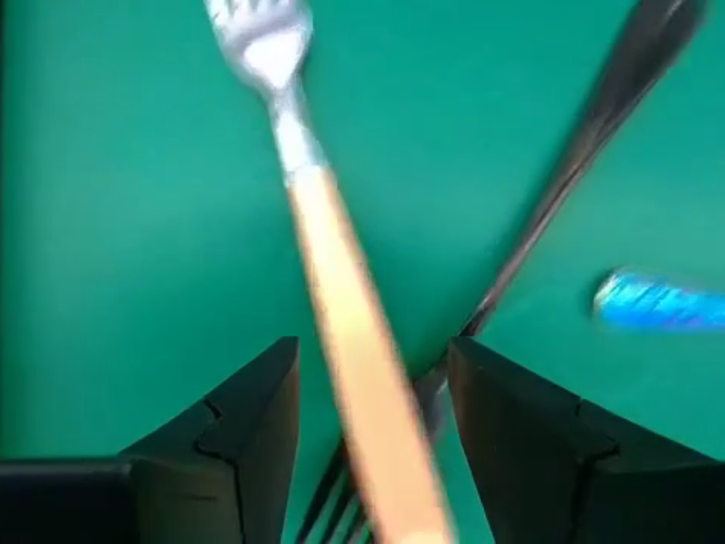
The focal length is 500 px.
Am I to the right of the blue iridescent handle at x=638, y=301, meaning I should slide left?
Nope.
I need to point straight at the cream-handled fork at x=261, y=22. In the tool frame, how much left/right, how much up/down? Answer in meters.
It's 0.030 meters to the left and 0.075 meters up.
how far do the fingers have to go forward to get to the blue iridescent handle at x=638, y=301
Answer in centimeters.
Close to 4.5 centimeters.
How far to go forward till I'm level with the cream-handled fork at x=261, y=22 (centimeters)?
Still 6.2 centimeters.
